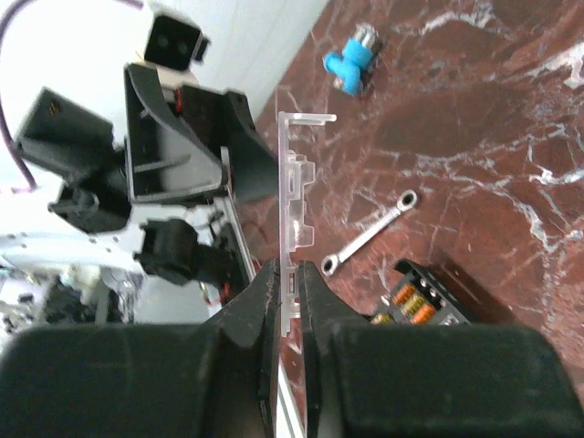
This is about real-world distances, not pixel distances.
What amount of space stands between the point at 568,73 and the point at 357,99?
0.24 metres

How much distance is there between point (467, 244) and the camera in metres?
0.29

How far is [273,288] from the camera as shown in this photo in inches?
4.20

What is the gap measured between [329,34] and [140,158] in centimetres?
45.7

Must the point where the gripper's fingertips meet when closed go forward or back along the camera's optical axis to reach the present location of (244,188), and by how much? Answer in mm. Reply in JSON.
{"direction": "forward", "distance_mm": 146}

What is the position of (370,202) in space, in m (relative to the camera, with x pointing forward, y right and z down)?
(0.396, 0.084, -0.022)

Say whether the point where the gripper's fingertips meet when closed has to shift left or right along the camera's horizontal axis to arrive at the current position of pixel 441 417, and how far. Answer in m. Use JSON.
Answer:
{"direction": "right", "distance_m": 0.018}

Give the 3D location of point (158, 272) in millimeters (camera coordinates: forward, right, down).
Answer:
(493, -188, 70)

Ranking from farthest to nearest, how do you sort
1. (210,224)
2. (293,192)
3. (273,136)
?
1. (210,224)
2. (273,136)
3. (293,192)

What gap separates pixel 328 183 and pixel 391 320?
0.22 meters

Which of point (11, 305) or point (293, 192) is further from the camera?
point (11, 305)

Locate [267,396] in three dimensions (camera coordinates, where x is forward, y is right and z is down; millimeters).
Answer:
(59, -4, 29)

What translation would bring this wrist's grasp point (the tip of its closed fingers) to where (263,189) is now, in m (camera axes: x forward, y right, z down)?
(0.131, -0.019, -0.043)

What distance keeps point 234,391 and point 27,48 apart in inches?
30.27

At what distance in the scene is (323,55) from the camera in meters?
0.58

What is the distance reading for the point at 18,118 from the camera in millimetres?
667

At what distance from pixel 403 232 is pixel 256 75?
497 mm

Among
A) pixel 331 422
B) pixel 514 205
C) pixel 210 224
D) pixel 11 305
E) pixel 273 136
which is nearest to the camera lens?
pixel 331 422

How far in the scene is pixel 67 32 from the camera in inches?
23.02

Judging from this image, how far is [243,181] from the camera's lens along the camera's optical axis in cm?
29.5

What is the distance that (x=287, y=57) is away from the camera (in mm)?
685

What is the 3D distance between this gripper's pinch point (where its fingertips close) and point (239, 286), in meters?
0.42

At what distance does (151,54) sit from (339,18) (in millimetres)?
393

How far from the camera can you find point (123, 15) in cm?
58.4

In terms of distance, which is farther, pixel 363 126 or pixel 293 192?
pixel 363 126

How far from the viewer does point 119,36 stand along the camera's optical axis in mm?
605
